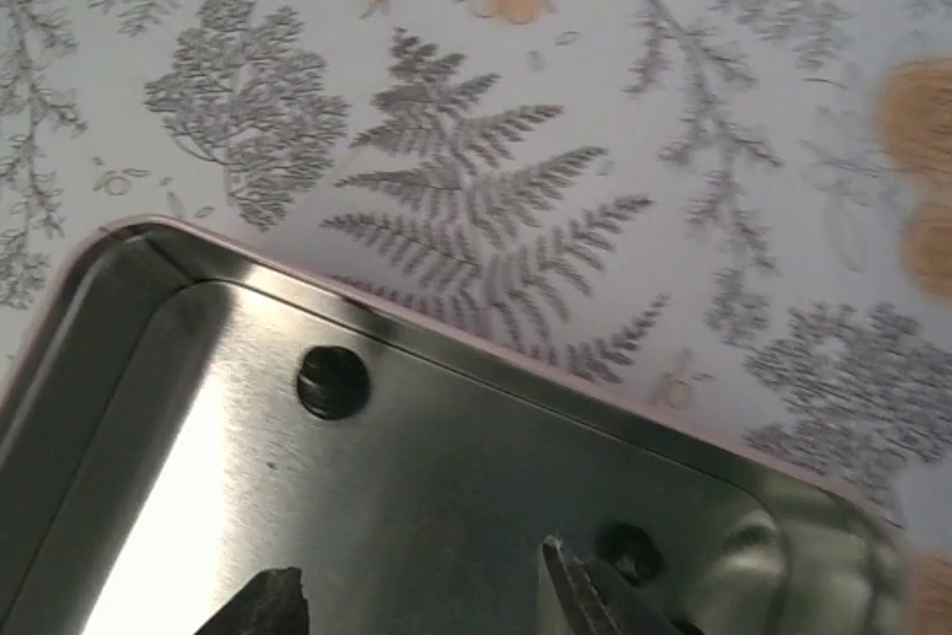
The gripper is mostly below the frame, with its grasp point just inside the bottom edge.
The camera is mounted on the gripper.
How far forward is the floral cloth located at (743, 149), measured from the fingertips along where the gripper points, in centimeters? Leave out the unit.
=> 15.5
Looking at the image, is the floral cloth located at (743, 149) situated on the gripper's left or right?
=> right
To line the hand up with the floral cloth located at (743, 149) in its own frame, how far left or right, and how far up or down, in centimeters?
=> right by 8.7, up by 2.6
